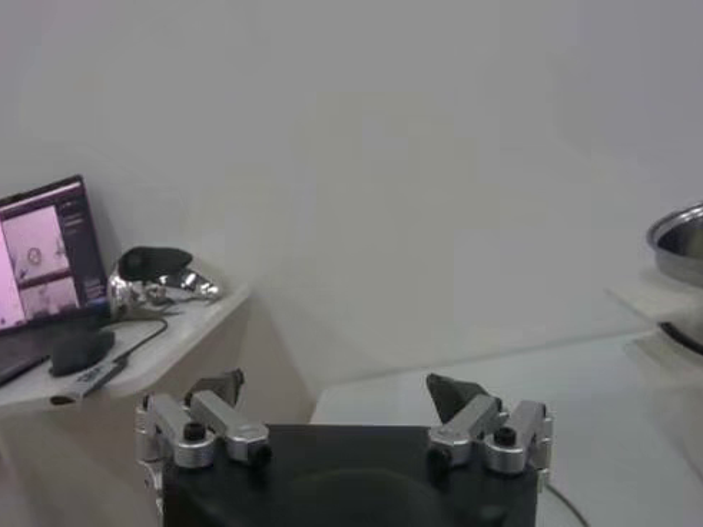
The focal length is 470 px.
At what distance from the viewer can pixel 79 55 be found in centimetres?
79.8

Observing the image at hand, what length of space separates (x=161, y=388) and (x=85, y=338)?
1.157 ft

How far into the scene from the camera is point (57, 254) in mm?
850

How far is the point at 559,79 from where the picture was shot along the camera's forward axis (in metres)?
0.684

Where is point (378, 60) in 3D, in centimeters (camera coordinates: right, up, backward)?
(3.9, 30.4, -71.7)

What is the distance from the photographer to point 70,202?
835mm

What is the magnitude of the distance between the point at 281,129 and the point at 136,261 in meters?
0.328

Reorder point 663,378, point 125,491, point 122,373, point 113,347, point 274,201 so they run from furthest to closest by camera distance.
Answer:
1. point 125,491
2. point 274,201
3. point 113,347
4. point 122,373
5. point 663,378

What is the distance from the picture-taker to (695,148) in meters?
0.678

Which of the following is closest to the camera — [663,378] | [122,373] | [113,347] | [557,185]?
[663,378]

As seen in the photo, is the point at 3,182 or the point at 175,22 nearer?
the point at 175,22

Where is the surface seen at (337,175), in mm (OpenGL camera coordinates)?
(-24, 141, -761)

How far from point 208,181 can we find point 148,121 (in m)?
0.150

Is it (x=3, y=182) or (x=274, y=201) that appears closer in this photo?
(x=274, y=201)

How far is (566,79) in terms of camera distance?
683mm

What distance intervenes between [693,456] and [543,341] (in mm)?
326

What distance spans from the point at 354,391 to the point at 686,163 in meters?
0.584

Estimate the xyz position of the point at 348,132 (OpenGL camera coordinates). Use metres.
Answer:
(-0.006, 0.204, -0.744)

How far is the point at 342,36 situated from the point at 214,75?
0.721ft

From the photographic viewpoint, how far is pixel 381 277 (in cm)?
77.9

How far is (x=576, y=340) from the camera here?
74.6 cm

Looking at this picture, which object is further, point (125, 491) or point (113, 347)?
point (125, 491)

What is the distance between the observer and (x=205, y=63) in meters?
0.762
